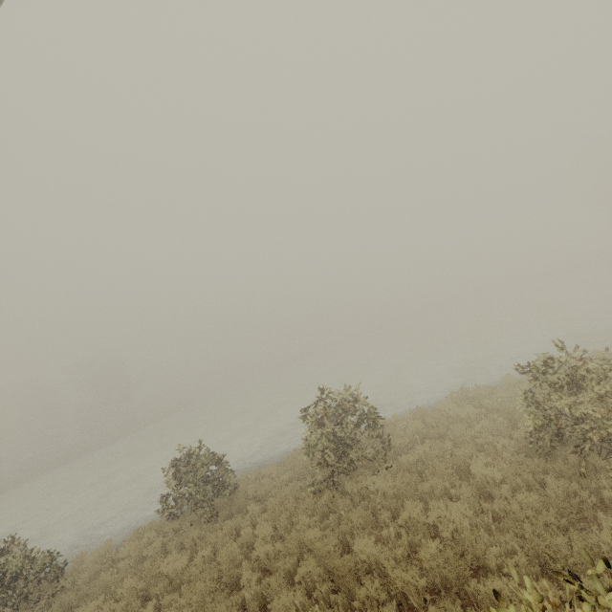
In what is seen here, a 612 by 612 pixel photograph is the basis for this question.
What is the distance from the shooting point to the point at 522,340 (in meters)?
19.3

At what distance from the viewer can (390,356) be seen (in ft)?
108

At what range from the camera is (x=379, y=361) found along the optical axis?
32.1 meters

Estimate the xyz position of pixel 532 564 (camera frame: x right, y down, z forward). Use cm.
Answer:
(372, 425, 503)

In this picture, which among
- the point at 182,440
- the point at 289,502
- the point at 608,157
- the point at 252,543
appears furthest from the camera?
the point at 608,157

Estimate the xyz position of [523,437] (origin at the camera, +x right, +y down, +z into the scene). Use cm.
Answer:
(555, 335, 780)

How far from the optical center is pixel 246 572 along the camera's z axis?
6832 millimetres

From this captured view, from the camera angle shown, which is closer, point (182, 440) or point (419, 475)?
point (419, 475)

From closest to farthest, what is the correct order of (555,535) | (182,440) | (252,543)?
(555,535) → (252,543) → (182,440)

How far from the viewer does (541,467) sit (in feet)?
22.6

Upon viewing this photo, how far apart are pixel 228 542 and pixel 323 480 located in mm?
2982

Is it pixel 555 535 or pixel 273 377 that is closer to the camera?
pixel 555 535

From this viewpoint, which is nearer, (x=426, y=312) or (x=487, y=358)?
(x=487, y=358)

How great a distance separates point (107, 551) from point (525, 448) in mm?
13278

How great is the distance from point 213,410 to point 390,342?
2549 cm

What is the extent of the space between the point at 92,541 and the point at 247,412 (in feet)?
57.8

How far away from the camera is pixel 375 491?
7.92 m

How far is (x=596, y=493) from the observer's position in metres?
5.97

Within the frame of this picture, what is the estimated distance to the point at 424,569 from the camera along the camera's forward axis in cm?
531

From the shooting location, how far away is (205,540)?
8867mm

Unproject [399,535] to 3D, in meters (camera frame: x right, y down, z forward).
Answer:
(2.08, 5.12, 6.82)
